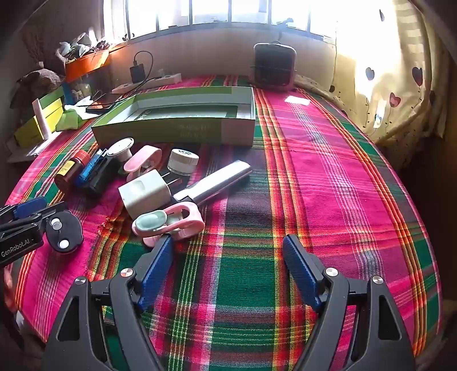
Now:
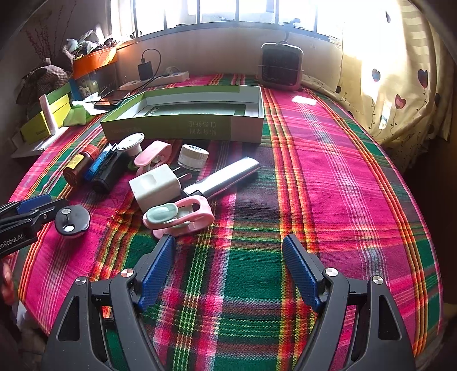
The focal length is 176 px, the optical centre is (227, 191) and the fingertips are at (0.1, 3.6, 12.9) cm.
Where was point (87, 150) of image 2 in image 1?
[78, 156]
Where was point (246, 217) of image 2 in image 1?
[238, 223]
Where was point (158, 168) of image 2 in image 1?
[147, 174]
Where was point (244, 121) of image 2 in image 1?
[236, 123]
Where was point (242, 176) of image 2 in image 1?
[233, 180]
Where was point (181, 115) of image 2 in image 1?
[172, 118]
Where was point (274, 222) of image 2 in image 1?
[266, 227]
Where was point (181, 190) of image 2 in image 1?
[171, 196]
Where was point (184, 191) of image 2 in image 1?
[174, 197]
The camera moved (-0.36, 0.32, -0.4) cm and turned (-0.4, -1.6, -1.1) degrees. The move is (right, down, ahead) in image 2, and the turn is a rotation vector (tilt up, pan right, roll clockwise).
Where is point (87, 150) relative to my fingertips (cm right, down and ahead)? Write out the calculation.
Match in image 1: (78, 156)
Lens distortion: too large to triangulate
Estimated depth ≈ 17.1 cm
Right of the camera ≈ -18.1 cm
Down from the camera ≈ -5.3 cm
Offset = (right, down, depth) − fingertips = (-18.1, -5.3, 17.1) − (0.1, 3.6, 12.9) = (-18.2, -8.9, 4.2) cm
Is that point where the fingertips would close? no
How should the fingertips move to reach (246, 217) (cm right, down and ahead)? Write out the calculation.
Match in image 1: (238, 223)
Lens distortion: small
Corrected for the turn = (238, 223) rotated by (0.4, 1.6, 1.1) degrees = (242, 222)
Parallax in y = 222 − 217 = 5 px, too small to triangulate
Estimated depth ≈ 13.9 cm
Right of the camera = (x − centre x) × depth ÷ focal length = (246 − 227) × 13.9 ÷ 176 = 1.5 cm
Down from the camera = (y − centre y) × depth ÷ focal length = (217 − 191) × 13.9 ÷ 176 = 2.1 cm
Offset = (right, down, depth) − fingertips = (1.5, 2.1, 13.9) − (0.1, 3.6, 12.9) = (1.4, -1.5, 1.0) cm
Is that point where the fingertips would close? maybe
